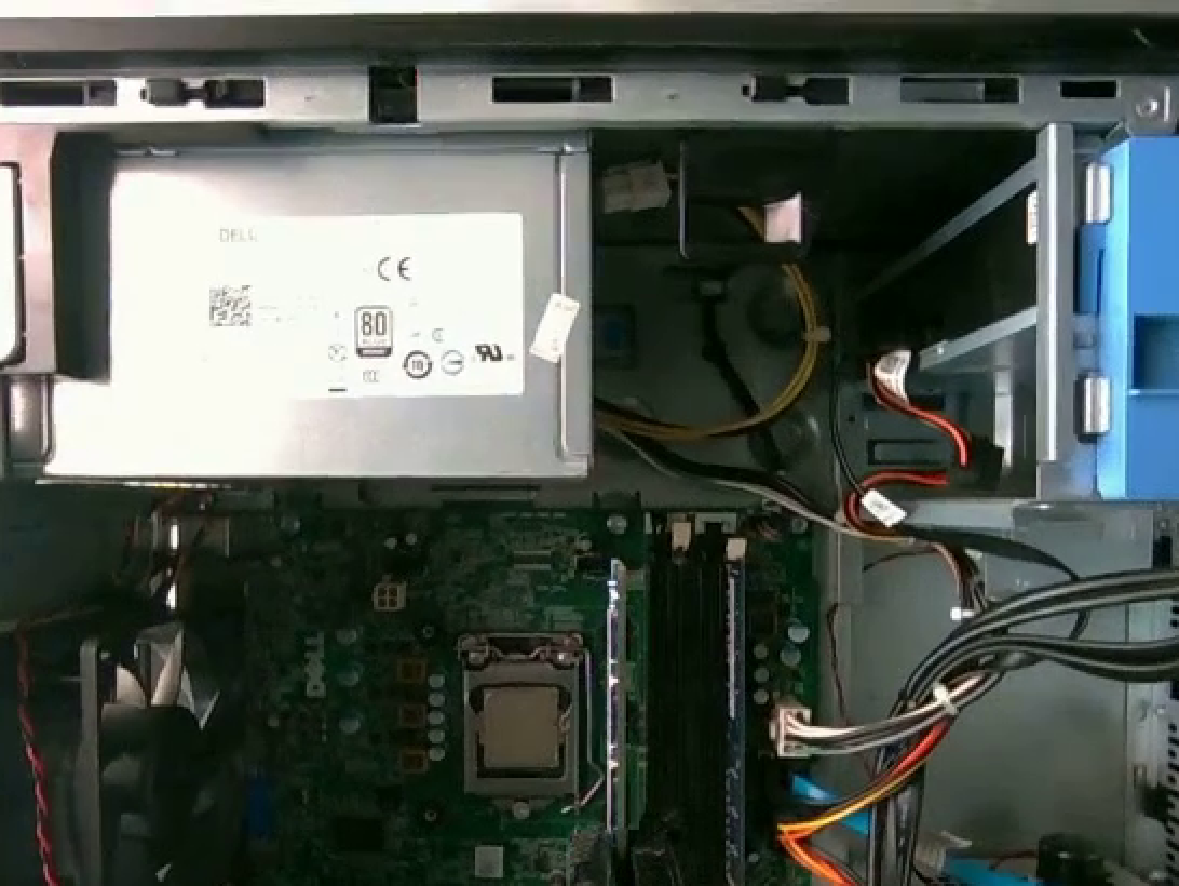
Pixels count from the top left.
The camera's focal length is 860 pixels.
Input: Test: the CPU socket width greater than 4.4 inches?
Output: No
Input: Determine the length of the CPU socket. I need it in inches. Reply in plain English.
Output: I'd say 2.6 inches.
